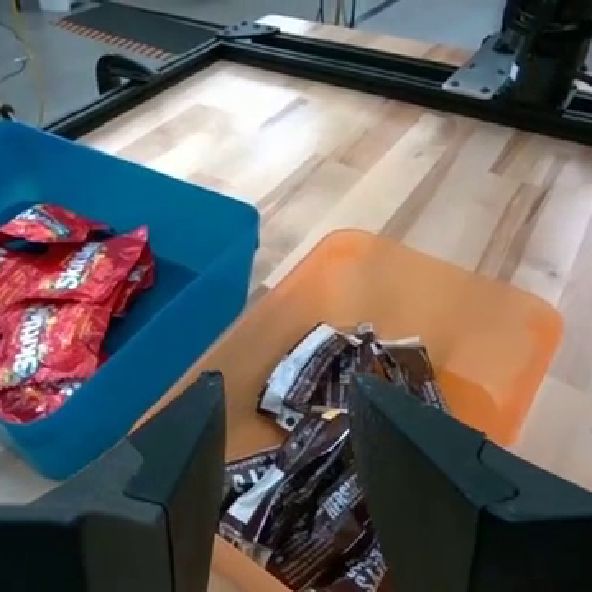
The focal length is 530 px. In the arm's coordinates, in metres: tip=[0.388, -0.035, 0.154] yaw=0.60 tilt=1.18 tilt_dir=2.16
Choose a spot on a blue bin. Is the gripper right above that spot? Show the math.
Blue bin: pixel (186, 222)
Spot straight below the gripper: (265, 577)
Gap right in the image ~ -0.044 m
Gap up in the image ~ 0.234 m
Image right, in the arm's axes = (cos(yaw), sin(yaw)) = (cos(0.60), sin(0.60)) = (0.825, 0.565)
Image up, in the arm's axes = (-sin(yaw), cos(yaw)) = (-0.565, 0.825)
Move = gap right * image right + gap up * image up = -0.044 * (0.825, 0.565) + 0.234 * (-0.565, 0.825) = (-0.169, 0.168) m
Goal = tip + move = (0.388, -0.035) + (-0.169, 0.168) = (0.219, 0.133) m
Distance to move = sqrt((-0.169)**2 + 0.168**2) = 0.238 m
Lined up (within 0.02 m)? 0.238 >= 0.02, so no
